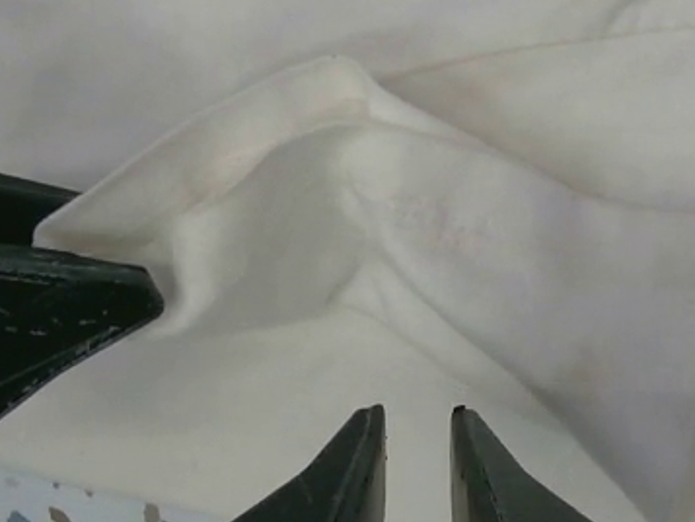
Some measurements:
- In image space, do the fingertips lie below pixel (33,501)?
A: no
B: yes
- A: no
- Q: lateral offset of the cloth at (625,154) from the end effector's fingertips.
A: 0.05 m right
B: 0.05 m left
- A: 0.05 m right
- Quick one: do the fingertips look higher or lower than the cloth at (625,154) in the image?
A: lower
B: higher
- A: lower
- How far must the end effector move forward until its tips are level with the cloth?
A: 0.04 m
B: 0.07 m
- B: 0.07 m
